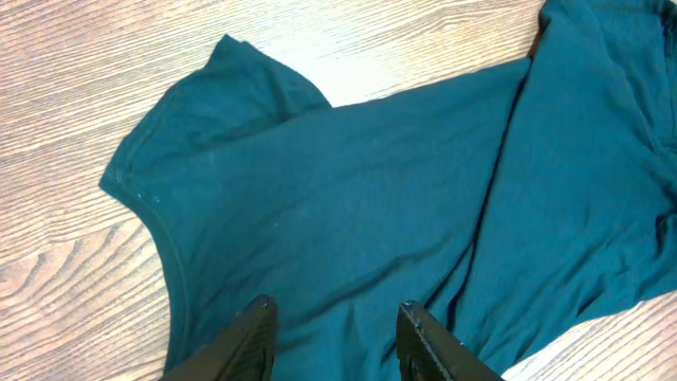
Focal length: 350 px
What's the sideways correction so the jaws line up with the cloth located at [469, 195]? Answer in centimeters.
right 13.6 centimeters
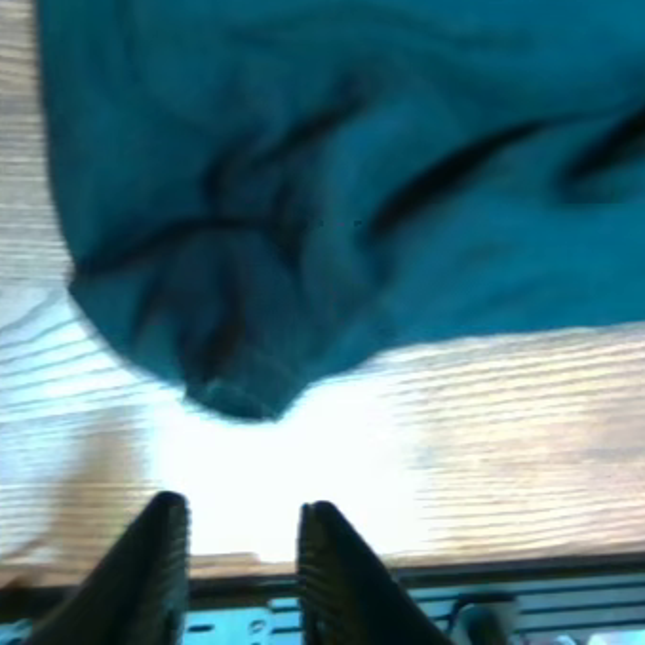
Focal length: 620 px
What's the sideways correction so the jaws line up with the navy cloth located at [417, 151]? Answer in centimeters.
right 7.9 centimeters
